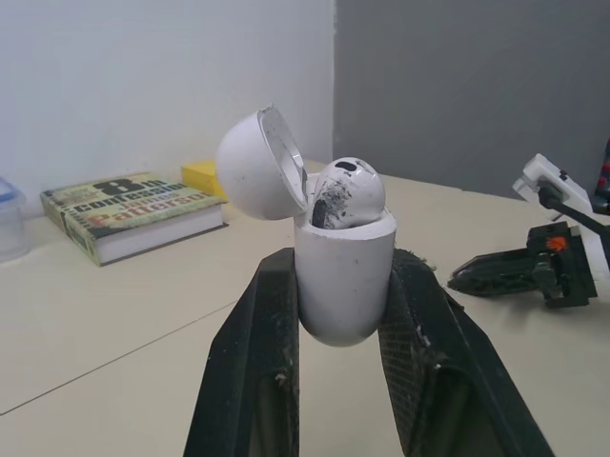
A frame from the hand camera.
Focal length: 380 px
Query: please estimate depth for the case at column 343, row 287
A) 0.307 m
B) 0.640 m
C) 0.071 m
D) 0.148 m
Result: C
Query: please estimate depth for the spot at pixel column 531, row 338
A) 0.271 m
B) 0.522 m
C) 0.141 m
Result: A
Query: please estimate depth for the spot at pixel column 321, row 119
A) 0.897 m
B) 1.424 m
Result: A
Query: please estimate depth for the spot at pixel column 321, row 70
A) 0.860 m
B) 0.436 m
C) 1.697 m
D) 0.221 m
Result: A
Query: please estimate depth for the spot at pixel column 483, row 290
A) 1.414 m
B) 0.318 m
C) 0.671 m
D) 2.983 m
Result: B
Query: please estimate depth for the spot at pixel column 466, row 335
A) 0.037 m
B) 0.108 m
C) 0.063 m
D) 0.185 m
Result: C
